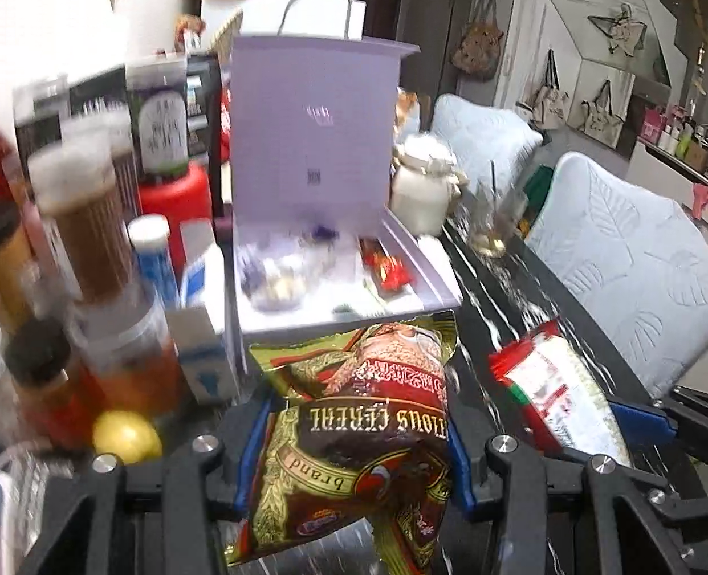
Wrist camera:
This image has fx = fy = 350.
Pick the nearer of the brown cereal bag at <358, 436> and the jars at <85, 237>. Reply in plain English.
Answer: Between the brown cereal bag at <358, 436> and the jars at <85, 237>, the one more in the foreground is the brown cereal bag.
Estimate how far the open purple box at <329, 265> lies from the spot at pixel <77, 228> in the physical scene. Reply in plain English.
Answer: From the spot at pixel <77, 228> to the open purple box at <329, 265> it is 13.0in.
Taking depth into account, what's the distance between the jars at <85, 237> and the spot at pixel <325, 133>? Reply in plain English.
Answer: The Euclidean distance from the jars at <85, 237> to the spot at pixel <325, 133> measures 13.2in.
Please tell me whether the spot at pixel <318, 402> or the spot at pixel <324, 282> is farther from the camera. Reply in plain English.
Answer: Ranking the spot at pixel <318, 402> and the spot at pixel <324, 282> by depth, the farther comes out as the spot at pixel <324, 282>.
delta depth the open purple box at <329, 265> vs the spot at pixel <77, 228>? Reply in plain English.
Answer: Subtracting the depth of the spot at pixel <77, 228> from that of the open purple box at <329, 265> gives 12.0in.
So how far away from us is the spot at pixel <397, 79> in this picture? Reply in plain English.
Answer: The spot at pixel <397, 79> has a depth from the camera of 16.1in.
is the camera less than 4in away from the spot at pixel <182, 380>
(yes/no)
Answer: no
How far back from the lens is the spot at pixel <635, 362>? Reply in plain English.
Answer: The camera sees the spot at pixel <635, 362> at a depth of 15.8in.
